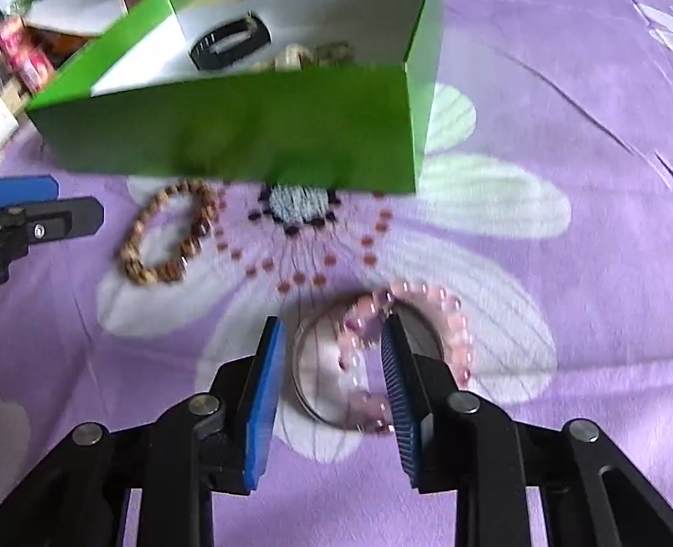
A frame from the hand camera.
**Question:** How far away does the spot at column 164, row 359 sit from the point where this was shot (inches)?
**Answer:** I'd say 6.9 in.

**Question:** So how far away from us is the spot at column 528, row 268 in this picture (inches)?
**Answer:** 6.4 in or so.

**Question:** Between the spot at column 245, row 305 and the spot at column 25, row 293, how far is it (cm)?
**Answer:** Best guess: 17.3 cm.

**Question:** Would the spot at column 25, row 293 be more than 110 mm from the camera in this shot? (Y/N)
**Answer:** Y

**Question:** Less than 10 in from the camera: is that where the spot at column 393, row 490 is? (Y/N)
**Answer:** Y

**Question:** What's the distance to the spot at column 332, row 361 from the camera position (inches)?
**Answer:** 6.2 in.

